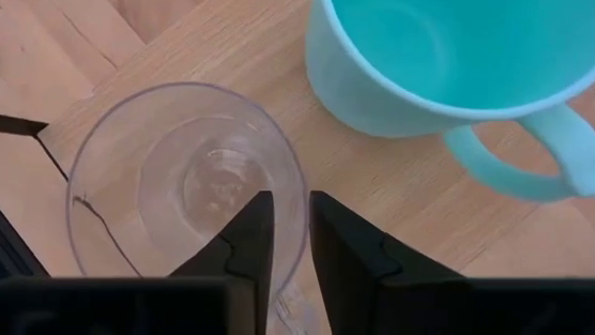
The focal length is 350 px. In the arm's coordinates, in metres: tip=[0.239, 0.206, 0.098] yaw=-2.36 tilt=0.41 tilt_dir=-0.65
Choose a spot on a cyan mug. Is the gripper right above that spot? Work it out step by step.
Cyan mug: at (456, 35)
Going straight down, the gripper lands at: (294, 188)
Offset right in the picture ≈ 0.076 m
Offset up in the picture ≈ 0.072 m
Picture right, in the arm's axes = (cos(yaw), sin(yaw)) = (cos(-2.36), sin(-2.36)) = (-0.710, -0.704)
Picture up, in the arm's axes = (-sin(yaw), cos(yaw)) = (0.704, -0.710)
Move = offset right × picture right + offset up × picture up = 0.076 × (-0.710, -0.704) + 0.072 × (0.704, -0.710) = (-0.003, -0.105) m
New position = tip + move = (0.239, 0.206) + (-0.003, -0.105) = (0.236, 0.101) m
Distance to move = √((-0.003)² + (-0.105)²) = 0.105 m
Lined up (within 0.02 m)? 0.105 ≥ 0.02, so no
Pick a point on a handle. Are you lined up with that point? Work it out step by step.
Handle: at (557, 125)
Going straight down, the gripper lands at: (294, 188)
Offset right in the picture ≈ 0.073 m
Offset up in the picture ≈ 0.024 m
Picture right, in the arm's axes = (cos(yaw), sin(yaw)) = (cos(-2.36), sin(-2.36)) = (-0.710, -0.704)
Picture up, in the arm's axes = (-sin(yaw), cos(yaw)) = (0.704, -0.710)
Move = offset right × picture right + offset up × picture up = 0.073 × (-0.710, -0.704) + 0.024 × (0.704, -0.710) = (-0.035, -0.068) m
New position = tip + move = (0.239, 0.206) + (-0.035, -0.068) = (0.204, 0.138) m
Distance to move = √((-0.035)² + (-0.068)²) = 0.076 m
Lined up (within 0.02 m)? 0.076 ≥ 0.02, so no
